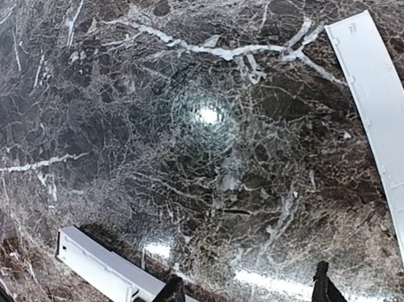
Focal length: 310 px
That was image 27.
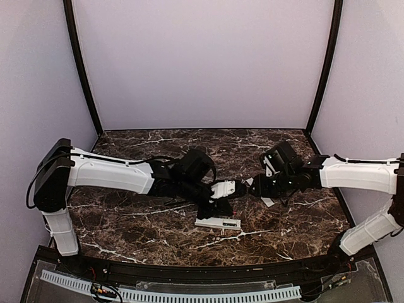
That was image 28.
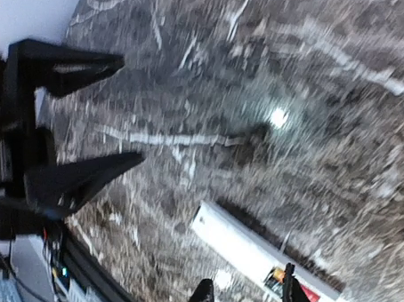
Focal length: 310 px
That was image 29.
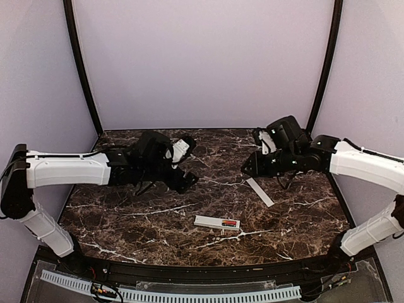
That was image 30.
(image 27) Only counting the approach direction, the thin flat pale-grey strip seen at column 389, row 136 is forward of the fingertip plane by 0.079 meters.
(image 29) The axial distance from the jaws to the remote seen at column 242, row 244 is 0.125 meters.
